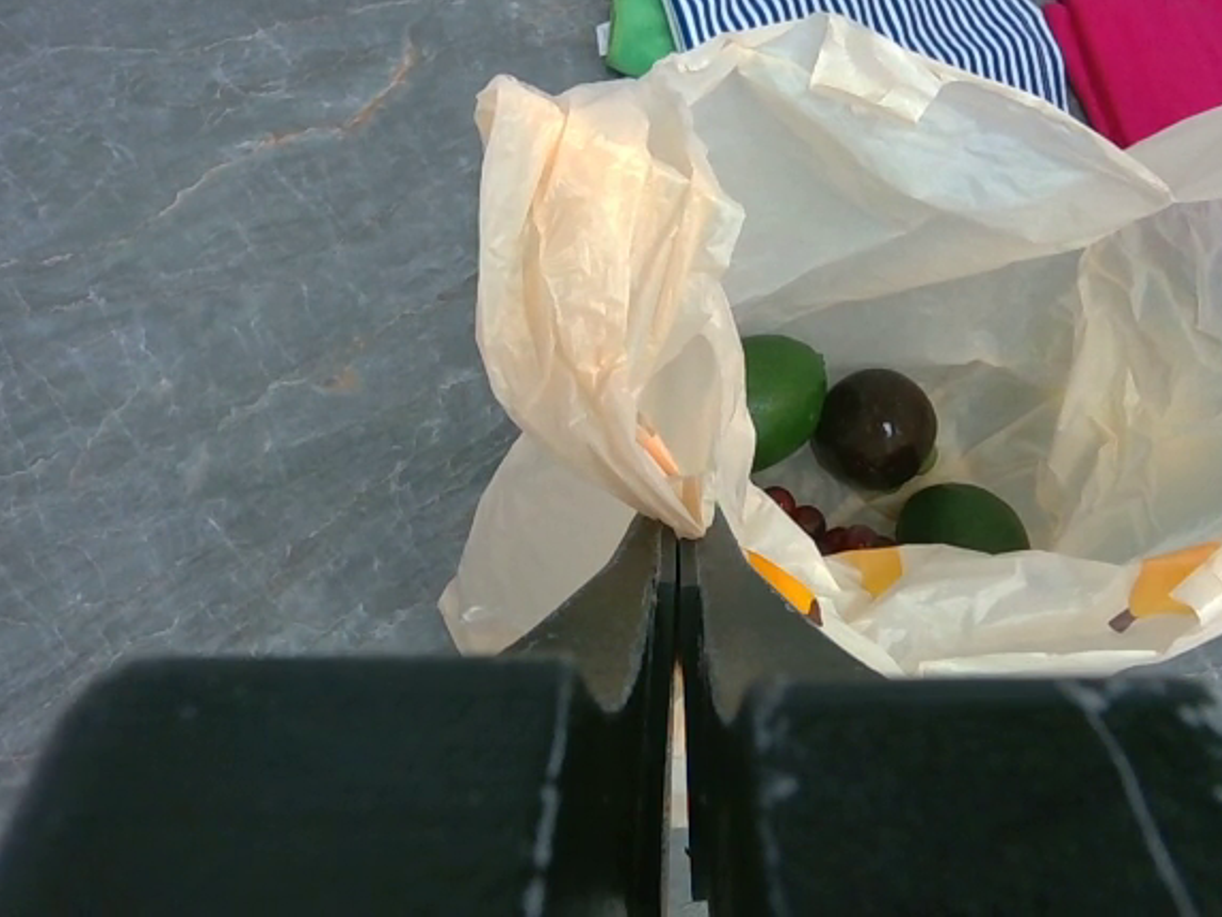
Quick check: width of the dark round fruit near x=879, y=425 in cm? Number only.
4.8
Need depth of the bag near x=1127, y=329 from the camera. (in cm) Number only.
30.2
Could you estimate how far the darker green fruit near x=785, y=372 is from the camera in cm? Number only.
34.1
